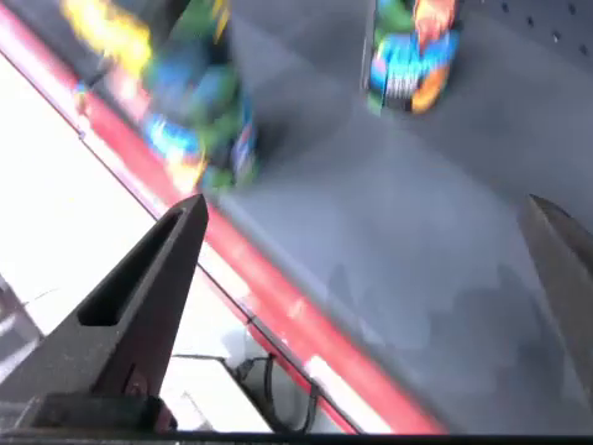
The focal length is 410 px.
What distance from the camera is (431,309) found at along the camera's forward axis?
0.241 meters

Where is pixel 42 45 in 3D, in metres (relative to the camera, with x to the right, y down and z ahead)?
(-0.224, -0.158, 0.380)

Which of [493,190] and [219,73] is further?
[493,190]

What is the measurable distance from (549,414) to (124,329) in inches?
9.14

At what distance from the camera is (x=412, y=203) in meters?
0.274

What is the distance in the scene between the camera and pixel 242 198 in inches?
11.27

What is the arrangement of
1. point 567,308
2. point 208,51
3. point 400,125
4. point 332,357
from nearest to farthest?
point 567,308 → point 208,51 → point 332,357 → point 400,125

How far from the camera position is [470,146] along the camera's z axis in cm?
29.1

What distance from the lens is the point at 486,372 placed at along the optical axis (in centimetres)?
22.3

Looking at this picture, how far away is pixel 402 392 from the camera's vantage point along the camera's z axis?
22.3 centimetres

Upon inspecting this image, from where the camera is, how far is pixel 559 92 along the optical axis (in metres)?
0.306

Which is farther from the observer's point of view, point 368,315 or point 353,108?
point 353,108

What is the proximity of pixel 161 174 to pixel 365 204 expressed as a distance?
151 mm

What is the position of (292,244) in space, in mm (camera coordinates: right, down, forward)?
(-2, 14, 267)

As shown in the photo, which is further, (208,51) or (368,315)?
(368,315)

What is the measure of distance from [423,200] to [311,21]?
20.2 centimetres

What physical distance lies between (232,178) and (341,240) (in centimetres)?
8.5

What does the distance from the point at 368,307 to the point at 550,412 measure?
11.4 cm

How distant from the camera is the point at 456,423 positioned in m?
0.213

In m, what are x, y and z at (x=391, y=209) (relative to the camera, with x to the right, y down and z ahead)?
(0.065, -0.009, 0.274)

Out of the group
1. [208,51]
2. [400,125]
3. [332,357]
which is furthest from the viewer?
[400,125]

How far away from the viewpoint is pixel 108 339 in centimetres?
7.7

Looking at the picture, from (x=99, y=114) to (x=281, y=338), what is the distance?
0.233m
